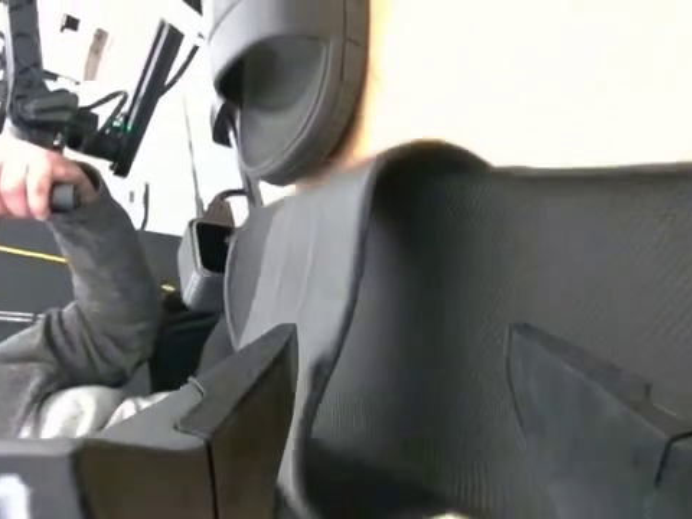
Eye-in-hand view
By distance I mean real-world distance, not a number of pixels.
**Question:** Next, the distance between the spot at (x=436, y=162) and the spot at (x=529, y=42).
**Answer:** 5.8 centimetres

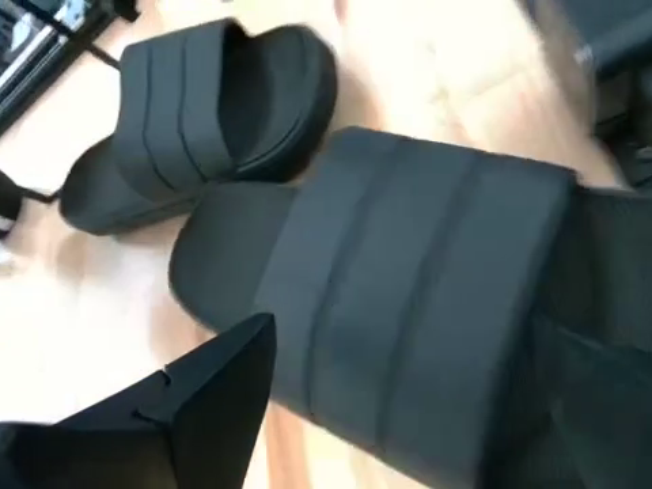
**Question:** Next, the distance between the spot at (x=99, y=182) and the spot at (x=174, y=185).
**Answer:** 10.4 centimetres

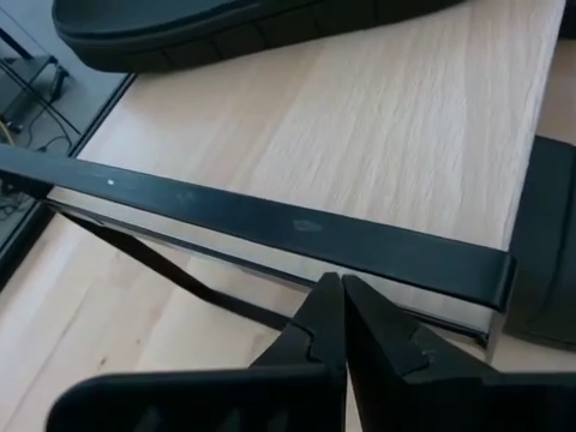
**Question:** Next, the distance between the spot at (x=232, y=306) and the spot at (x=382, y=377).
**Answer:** 23.6 centimetres

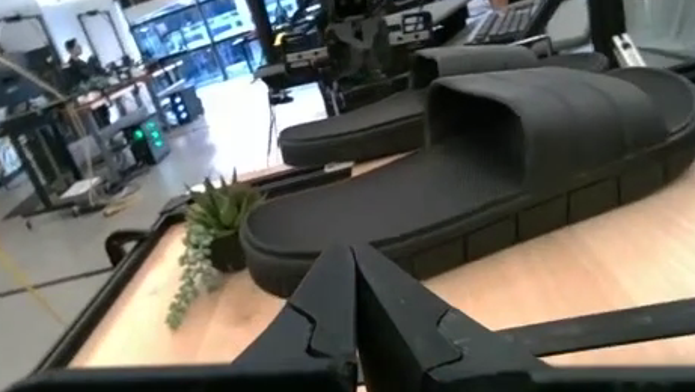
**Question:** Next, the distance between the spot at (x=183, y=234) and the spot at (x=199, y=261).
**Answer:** 19.3 centimetres

